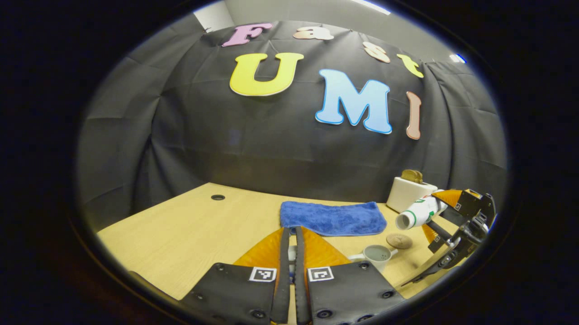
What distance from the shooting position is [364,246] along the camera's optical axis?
28.2 centimetres

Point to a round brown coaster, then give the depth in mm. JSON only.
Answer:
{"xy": [399, 240], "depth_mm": 271}

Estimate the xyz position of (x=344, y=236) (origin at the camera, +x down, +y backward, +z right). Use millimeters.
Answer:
(221, -341, 141)

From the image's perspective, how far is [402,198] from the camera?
1.625 feet

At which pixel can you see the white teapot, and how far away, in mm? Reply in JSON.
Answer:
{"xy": [377, 256], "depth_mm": 179}

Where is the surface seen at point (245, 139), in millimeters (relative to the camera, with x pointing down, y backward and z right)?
(-130, -601, -204)

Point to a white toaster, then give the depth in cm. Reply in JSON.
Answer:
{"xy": [409, 193], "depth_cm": 45.4}

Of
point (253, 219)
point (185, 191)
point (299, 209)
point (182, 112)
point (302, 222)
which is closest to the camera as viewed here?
point (302, 222)

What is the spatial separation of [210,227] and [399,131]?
874 mm

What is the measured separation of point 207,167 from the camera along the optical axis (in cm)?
63.3

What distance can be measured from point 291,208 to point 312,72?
667mm

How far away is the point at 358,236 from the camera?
13.22 inches

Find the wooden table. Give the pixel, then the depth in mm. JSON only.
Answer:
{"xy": [190, 234], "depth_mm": 235}

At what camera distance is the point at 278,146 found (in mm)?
609

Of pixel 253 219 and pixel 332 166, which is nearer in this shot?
pixel 253 219

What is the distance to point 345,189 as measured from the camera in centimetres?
63.7

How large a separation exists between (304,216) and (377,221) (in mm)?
244

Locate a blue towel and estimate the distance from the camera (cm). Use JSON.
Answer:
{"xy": [332, 217], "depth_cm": 40.6}

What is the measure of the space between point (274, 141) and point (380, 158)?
49.2cm

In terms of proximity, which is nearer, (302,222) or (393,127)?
(302,222)

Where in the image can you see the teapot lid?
(292,256)

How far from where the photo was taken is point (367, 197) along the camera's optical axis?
2.101 ft

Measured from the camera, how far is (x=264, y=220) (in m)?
0.40
